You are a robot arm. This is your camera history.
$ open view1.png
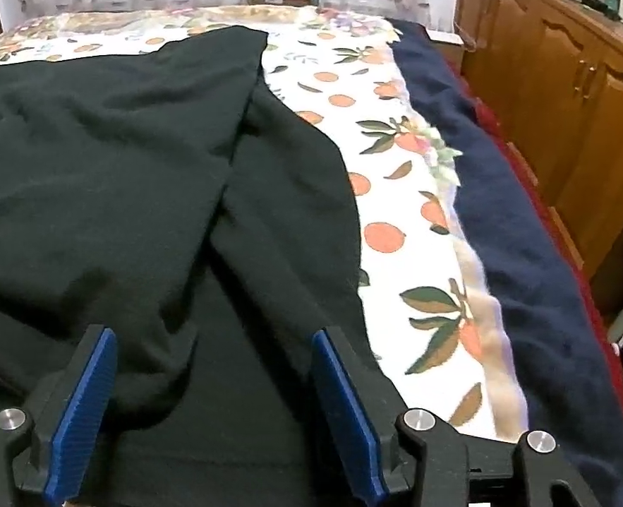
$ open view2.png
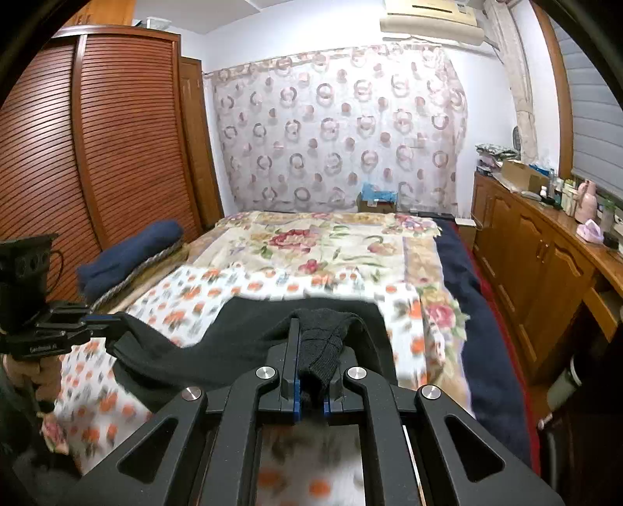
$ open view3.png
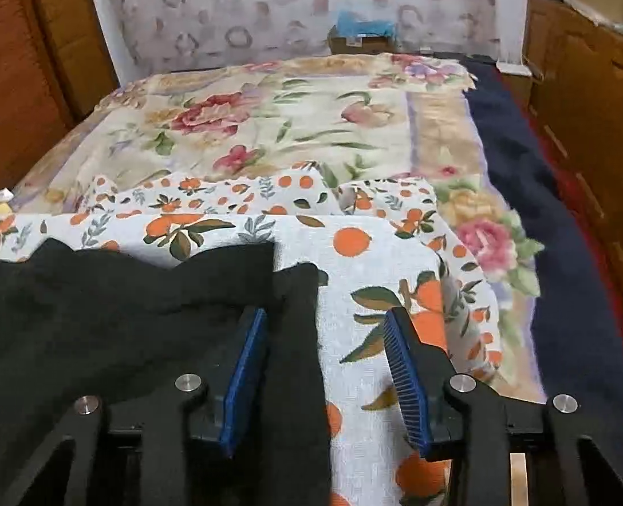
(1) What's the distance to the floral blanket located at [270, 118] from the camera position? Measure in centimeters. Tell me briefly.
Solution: Around 95.5 centimeters.
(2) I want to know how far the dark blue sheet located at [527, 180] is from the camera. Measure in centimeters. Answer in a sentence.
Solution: It's about 67.8 centimeters away.
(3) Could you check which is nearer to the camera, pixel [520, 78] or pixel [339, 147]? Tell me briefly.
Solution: Closer: pixel [339, 147]
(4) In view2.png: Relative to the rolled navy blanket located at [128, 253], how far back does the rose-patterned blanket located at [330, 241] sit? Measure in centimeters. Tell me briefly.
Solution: by 70.8 centimeters
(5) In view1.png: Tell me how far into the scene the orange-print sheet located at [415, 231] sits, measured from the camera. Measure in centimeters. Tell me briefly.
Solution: 22.4 centimeters from the camera.
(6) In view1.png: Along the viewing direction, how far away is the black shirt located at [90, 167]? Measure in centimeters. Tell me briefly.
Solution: 20.1 centimeters or so.
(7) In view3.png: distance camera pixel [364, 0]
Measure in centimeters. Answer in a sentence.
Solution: It's roughly 146.2 centimeters from the lens.
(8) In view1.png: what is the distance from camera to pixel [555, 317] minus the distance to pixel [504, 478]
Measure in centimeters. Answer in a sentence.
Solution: Pixel [555, 317] is farther by 42.4 centimeters.
